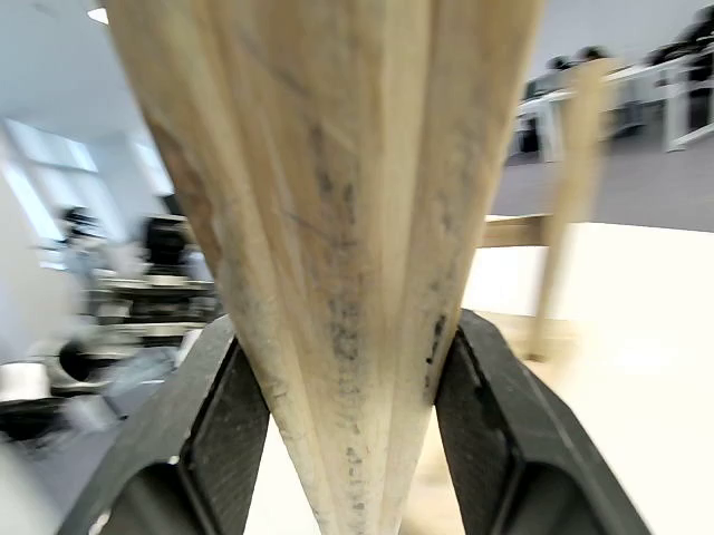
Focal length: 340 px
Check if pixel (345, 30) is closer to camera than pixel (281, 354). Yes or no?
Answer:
Yes
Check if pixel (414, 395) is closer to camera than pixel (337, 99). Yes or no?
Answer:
No
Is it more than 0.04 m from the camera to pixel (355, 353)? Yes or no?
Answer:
Yes
